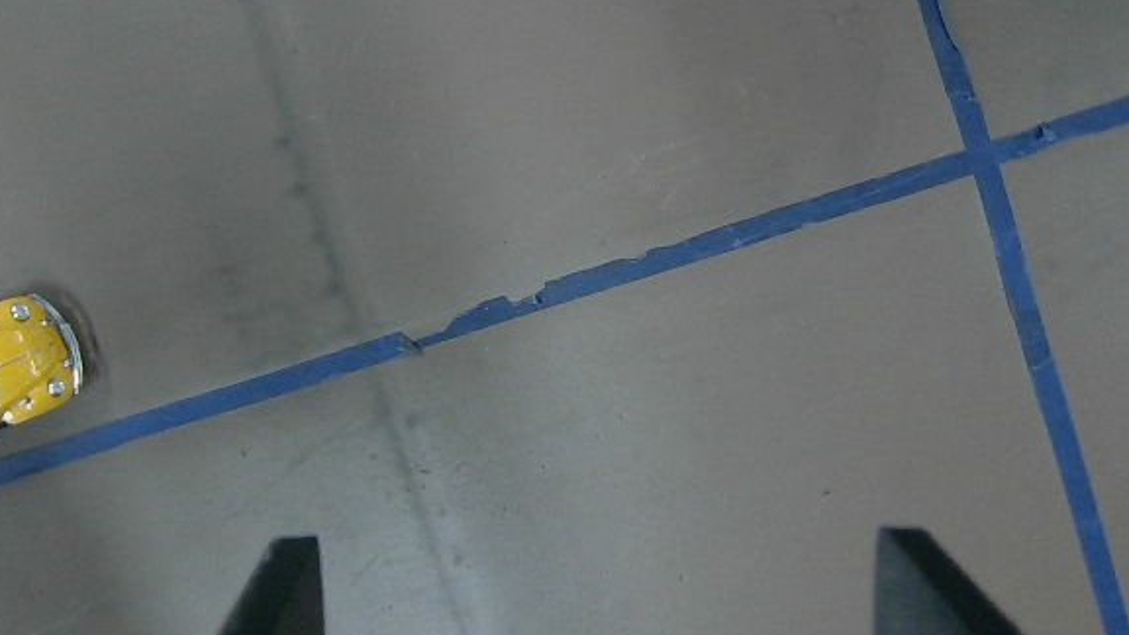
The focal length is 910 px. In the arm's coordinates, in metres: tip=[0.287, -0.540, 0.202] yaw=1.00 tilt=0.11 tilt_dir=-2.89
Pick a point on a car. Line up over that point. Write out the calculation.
Car: pixel (6, 367)
Where the gripper would land: (597, 360)
Offset right in the picture ≈ -0.227 m
Offset up in the picture ≈ 0.004 m
Picture right, in the arm's axes = (cos(yaw), sin(yaw)) = (cos(1.00), sin(1.00)) = (0.540, 0.841)
Picture up, in the arm's axes = (-sin(yaw), cos(yaw)) = (-0.841, 0.540)
Move = offset right × picture right + offset up × picture up = -0.227 × (0.540, 0.841) + 0.004 × (-0.841, 0.540) = (-0.126, -0.189) m
Target = tip + move = (0.287, -0.540) + (-0.126, -0.189) = (0.161, -0.729) m
Length of the move = √((-0.126)² + (-0.189)²) = 0.227 m
Lined up to begin with (within 0.02 m)? 0.227 ≥ 0.02, so no
